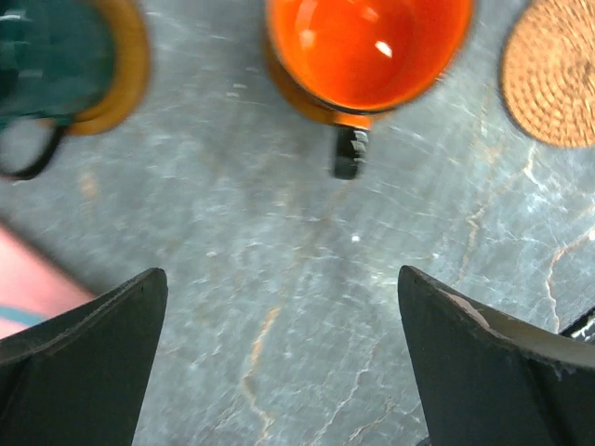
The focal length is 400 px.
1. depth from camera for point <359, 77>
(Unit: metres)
0.256 metres
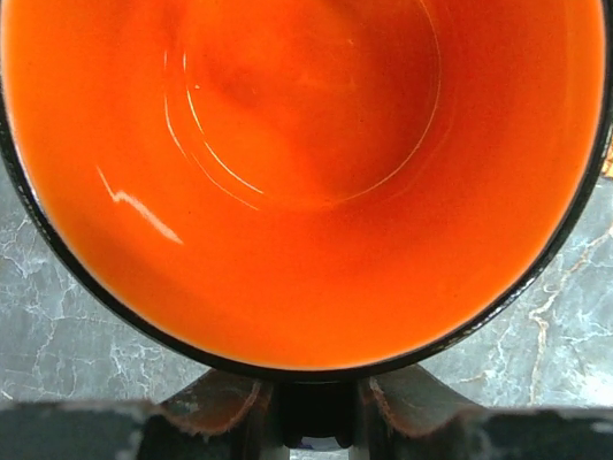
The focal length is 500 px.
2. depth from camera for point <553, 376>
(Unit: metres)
0.223 metres
